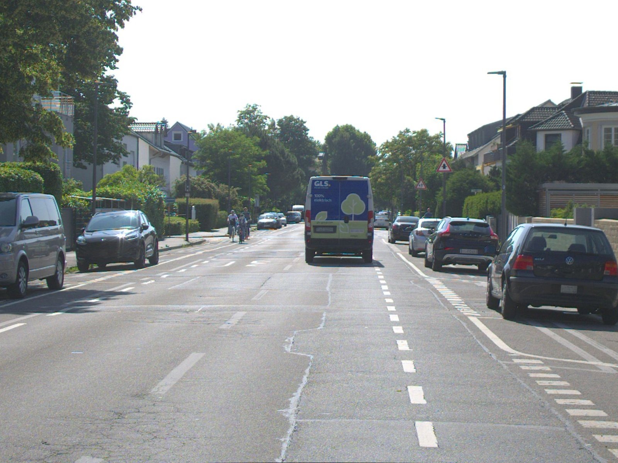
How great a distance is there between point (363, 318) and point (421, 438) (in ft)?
31.9

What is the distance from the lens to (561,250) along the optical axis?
748 inches

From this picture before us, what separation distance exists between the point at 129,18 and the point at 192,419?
2213 cm

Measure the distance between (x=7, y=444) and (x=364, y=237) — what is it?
29.9m

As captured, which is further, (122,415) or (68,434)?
(122,415)

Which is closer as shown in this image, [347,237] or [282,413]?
[282,413]

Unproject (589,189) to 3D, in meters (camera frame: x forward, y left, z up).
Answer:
(55.88, -11.87, 1.75)

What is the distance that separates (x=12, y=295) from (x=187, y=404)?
46.6 feet

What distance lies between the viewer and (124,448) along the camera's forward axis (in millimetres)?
8520

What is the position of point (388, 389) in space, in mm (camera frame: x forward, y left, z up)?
(11350, -680, -1351)

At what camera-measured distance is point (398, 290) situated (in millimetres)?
25626

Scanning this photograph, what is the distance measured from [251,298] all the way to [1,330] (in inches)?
264

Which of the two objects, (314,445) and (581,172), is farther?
(581,172)

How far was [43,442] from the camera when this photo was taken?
864 cm

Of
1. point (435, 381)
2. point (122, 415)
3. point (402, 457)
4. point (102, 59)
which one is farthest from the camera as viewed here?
point (102, 59)

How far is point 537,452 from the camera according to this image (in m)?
8.47

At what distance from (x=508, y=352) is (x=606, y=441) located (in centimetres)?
571

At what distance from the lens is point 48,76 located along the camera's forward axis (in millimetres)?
32423

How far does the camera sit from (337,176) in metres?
38.4

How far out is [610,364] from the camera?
13941mm

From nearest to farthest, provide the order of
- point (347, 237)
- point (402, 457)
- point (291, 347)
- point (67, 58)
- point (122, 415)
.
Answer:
point (402, 457) → point (122, 415) → point (291, 347) → point (67, 58) → point (347, 237)

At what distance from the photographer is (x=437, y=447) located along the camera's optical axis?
28.4 feet

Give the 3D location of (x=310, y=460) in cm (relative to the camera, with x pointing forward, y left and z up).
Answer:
(813, -1, -140)
